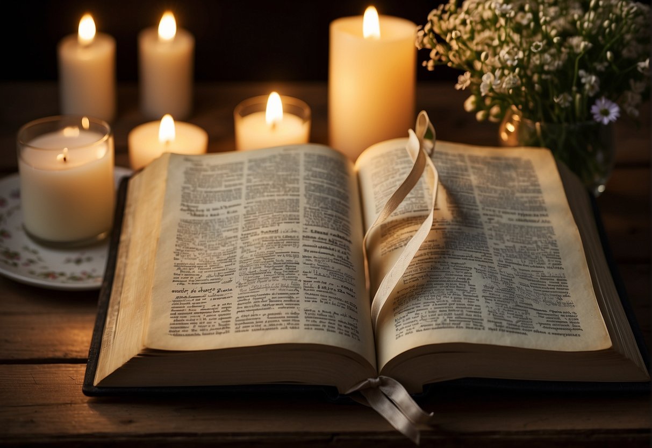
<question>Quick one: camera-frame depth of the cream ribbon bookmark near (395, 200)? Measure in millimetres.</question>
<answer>725 millimetres</answer>
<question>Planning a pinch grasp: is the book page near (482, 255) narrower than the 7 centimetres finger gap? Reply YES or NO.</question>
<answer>NO</answer>
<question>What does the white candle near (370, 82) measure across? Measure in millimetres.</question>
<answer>67 millimetres</answer>
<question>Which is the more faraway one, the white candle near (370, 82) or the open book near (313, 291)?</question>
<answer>The white candle</answer>
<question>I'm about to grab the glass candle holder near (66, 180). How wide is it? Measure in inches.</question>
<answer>2.5 inches</answer>
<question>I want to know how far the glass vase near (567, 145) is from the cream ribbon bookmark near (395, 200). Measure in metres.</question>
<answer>0.165 metres</answer>
